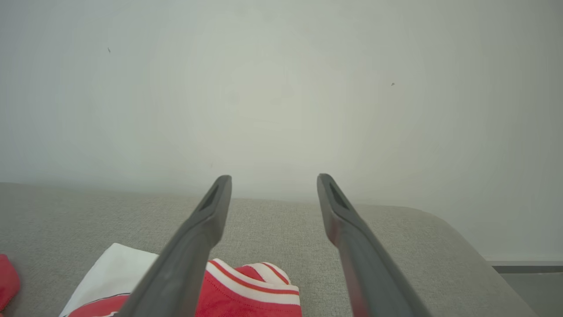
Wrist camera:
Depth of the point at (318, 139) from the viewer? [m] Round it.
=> 0.48 meters
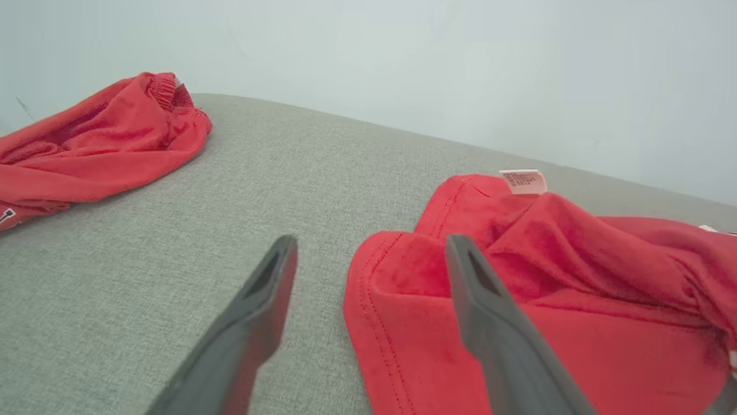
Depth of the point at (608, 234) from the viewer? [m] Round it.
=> 0.20 meters
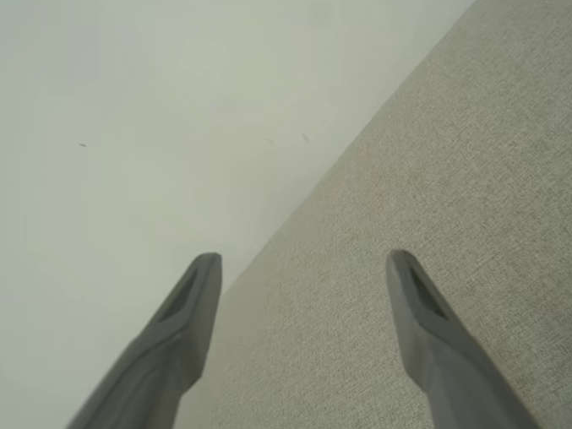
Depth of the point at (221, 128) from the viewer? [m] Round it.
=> 0.60 meters
